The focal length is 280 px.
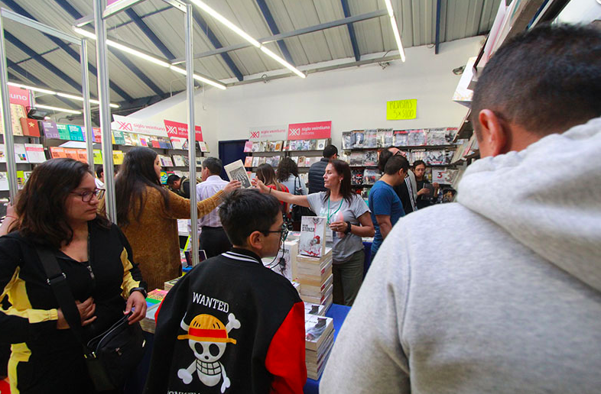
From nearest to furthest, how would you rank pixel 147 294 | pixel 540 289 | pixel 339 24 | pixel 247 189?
pixel 540 289 < pixel 247 189 < pixel 147 294 < pixel 339 24

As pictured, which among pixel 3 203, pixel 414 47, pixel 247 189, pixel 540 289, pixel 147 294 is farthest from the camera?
pixel 414 47

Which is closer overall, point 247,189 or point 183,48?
point 247,189

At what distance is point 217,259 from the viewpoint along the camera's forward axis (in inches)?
43.9

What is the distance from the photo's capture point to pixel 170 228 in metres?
2.07

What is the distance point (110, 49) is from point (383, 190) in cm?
907

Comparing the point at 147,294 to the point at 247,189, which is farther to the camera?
the point at 147,294

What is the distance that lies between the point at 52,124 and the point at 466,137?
693 cm

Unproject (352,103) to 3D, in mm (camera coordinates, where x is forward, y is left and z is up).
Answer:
(7566, -1394, 2493)

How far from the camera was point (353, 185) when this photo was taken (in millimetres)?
7273

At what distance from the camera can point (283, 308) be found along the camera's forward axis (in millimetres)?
983

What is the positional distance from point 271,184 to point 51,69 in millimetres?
10247

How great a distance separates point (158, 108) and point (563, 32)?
10.1m

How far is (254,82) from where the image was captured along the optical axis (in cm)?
888

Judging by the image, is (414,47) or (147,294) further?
(414,47)

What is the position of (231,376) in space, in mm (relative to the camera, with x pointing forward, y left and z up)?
(978, 238, -619)

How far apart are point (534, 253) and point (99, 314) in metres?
1.64

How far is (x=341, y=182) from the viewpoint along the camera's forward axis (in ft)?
8.00

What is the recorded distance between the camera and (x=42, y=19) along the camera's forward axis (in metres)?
7.06

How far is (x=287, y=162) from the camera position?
4.43 m

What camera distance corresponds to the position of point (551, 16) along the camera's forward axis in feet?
3.86

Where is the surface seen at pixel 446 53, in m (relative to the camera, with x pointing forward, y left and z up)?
(6.53, -3.36, 3.31)

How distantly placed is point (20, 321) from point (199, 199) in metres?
1.97
